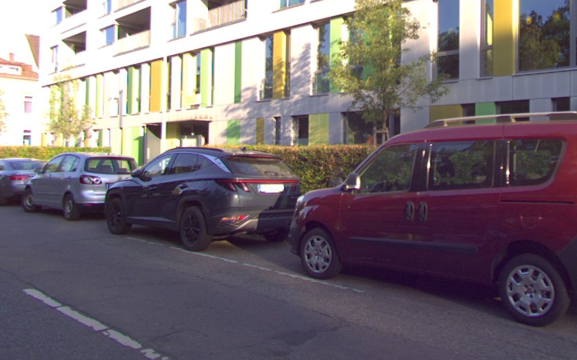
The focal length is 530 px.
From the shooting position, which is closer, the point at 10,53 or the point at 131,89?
the point at 131,89

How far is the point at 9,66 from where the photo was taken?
61437mm

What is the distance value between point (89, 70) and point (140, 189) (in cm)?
3142

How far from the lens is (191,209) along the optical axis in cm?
890

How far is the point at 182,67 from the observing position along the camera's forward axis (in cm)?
2969

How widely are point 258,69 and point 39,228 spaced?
51.2 feet

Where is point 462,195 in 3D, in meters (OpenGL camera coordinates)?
(1.70, -0.16, -5.01)

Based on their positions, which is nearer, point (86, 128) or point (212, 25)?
point (212, 25)

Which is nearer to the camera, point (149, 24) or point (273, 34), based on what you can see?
point (273, 34)

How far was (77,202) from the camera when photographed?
12.8 m

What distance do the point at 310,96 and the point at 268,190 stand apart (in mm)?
13747

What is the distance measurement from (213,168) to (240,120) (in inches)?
678

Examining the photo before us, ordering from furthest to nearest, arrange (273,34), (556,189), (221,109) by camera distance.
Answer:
1. (221,109)
2. (273,34)
3. (556,189)

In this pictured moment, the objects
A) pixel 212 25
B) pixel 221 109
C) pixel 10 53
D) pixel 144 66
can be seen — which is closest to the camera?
pixel 221 109

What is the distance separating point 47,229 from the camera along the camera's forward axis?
403 inches

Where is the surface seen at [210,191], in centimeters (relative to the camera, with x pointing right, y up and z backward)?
(-114, -15, -830)

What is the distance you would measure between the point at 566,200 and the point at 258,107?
20.7m

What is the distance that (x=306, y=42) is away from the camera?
21.8 metres

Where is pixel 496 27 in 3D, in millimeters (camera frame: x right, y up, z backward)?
(6335, 4499, -15243)

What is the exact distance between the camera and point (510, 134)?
189 inches

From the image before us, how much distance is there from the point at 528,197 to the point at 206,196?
5184 millimetres

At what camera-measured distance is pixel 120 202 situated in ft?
35.3

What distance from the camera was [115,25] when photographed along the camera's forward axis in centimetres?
3606
